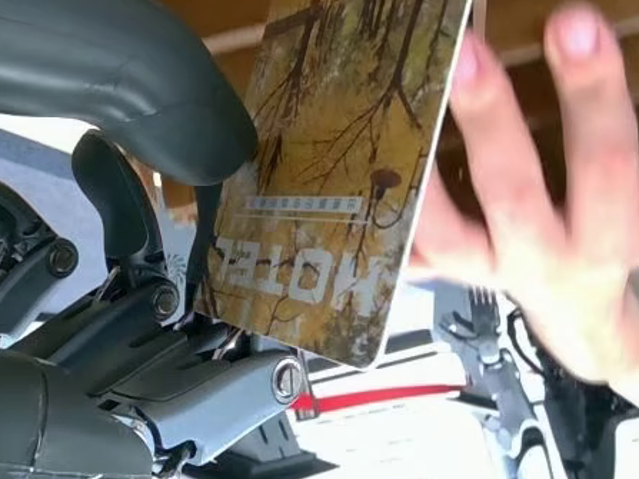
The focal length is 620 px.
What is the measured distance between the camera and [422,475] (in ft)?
24.56

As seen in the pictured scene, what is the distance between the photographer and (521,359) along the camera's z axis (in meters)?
1.97

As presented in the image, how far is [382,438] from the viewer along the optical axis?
7719 mm

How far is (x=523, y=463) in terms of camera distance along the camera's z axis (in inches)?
70.19

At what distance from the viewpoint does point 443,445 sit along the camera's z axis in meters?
7.53
